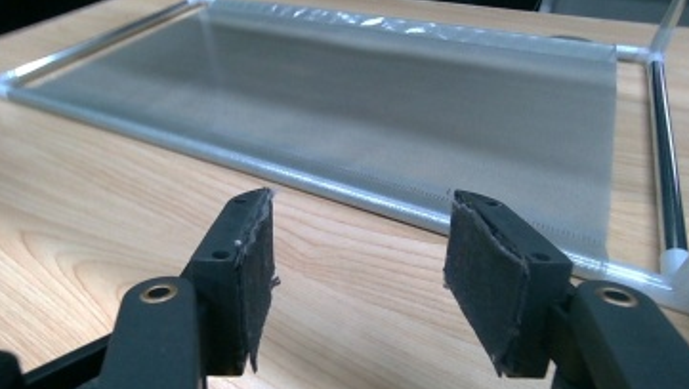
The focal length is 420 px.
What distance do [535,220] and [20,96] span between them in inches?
15.27

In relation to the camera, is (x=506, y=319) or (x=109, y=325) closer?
(x=506, y=319)

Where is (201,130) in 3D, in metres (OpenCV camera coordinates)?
(-0.100, -0.044, 0.285)

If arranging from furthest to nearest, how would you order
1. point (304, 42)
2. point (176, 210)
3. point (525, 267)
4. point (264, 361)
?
point (304, 42), point (176, 210), point (264, 361), point (525, 267)

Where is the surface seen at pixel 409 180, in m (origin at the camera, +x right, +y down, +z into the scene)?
(0.036, -0.008, 0.238)

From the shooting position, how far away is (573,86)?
32.2cm

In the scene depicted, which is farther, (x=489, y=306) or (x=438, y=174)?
(x=438, y=174)

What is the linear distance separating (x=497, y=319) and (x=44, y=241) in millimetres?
223

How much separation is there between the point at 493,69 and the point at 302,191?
0.208 meters

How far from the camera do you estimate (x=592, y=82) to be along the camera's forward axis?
0.324m

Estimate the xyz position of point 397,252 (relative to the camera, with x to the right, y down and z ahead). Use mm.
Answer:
(25, 28, 197)

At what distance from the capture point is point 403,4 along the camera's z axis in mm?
486

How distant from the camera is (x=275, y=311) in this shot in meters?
0.173

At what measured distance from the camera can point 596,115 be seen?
289 millimetres

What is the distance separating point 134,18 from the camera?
18.98 inches

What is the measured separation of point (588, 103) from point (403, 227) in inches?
7.40

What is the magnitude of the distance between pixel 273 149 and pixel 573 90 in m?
0.227

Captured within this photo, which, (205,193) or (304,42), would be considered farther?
(304,42)

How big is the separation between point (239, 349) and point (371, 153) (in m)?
0.197

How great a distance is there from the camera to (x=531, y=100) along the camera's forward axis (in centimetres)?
30.6

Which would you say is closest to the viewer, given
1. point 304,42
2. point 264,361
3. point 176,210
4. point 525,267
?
point 525,267

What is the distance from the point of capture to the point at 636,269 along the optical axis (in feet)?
0.608

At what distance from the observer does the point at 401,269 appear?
0.189 m
